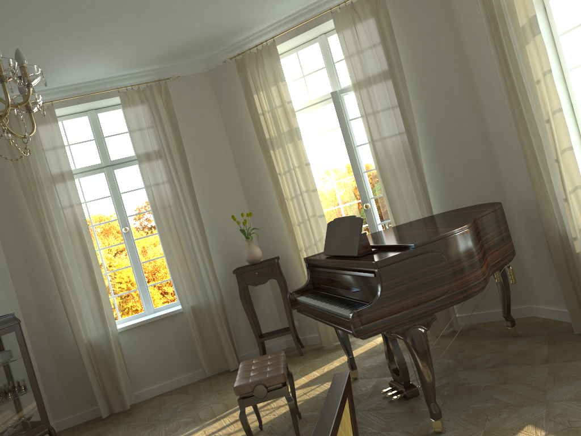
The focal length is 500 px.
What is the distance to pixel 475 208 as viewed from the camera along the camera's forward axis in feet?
13.8

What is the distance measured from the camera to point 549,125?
367 centimetres

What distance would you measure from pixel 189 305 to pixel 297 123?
238 centimetres

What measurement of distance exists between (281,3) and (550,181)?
301cm

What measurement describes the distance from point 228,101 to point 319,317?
3233 millimetres

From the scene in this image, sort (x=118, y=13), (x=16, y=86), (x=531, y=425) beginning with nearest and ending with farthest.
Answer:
(x=531, y=425) → (x=118, y=13) → (x=16, y=86)

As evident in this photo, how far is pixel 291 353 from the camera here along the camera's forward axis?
5.83 metres

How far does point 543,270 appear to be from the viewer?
4499 millimetres

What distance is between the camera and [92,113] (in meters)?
5.98

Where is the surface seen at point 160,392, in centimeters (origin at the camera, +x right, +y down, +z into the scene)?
(-147, 198, 570)

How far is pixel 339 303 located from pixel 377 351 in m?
1.69

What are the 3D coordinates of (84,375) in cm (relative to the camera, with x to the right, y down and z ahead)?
(-226, 173, 552)

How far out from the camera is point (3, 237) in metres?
5.39

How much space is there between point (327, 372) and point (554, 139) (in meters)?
2.83

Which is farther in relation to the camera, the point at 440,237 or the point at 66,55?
the point at 66,55

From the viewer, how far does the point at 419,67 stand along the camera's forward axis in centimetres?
493

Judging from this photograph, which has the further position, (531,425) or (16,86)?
(16,86)

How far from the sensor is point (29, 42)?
14.2 feet

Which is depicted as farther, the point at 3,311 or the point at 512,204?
the point at 3,311

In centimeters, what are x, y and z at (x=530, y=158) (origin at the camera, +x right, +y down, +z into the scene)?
(192, -47, 402)

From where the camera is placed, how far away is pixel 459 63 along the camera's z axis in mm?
4754

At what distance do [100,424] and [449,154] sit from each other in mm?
4501

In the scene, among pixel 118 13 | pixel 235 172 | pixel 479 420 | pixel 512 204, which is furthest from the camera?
pixel 235 172
